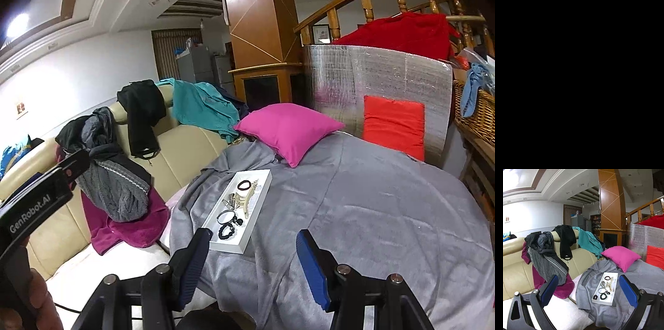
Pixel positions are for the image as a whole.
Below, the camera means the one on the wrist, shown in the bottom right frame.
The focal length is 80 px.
sensor-to-surface at (637, 205) distance	2988mm
depth at the surface at (583, 307)	391mm
the surface at (635, 266) camera distance	739mm
proximity winner the surface at (590, 269) vs the surface at (543, 243)	the surface at (543, 243)
viewer distance to the surface at (620, 238)	1096mm
depth reading for the surface at (583, 234)	1003mm
